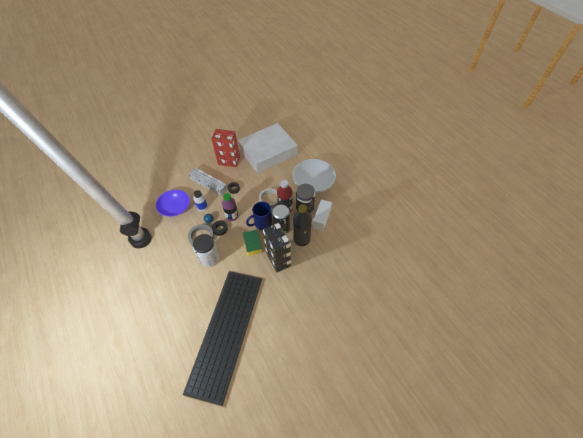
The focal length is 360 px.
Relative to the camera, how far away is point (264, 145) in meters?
1.649

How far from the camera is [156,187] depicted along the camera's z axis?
1.597 metres

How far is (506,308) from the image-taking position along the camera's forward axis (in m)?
1.270

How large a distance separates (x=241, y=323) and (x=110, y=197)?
61.5 cm

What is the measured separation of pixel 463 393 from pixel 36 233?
5.528 feet

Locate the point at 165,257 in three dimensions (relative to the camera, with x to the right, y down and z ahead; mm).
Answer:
(-490, 149, 1397)

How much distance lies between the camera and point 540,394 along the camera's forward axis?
3.654ft

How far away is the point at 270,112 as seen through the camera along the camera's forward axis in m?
1.873

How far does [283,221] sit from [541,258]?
100.3 centimetres

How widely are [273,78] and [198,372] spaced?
1.580 metres

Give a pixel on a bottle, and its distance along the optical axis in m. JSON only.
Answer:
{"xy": [302, 226], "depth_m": 1.302}

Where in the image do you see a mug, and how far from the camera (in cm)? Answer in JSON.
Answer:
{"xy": [261, 211], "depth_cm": 147.4}

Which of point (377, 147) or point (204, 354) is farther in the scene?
point (377, 147)

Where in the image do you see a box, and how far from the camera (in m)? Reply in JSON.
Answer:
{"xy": [208, 181], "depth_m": 1.564}

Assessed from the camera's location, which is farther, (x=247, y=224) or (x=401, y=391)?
(x=247, y=224)

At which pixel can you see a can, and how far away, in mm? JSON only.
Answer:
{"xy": [282, 217], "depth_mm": 1351}

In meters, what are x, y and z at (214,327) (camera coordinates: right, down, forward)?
(-0.262, 0.369, 1.224)

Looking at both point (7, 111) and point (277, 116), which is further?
point (277, 116)

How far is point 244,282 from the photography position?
4.321ft

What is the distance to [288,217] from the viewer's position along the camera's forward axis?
1.378 m

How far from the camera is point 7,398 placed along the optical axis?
112.1 cm
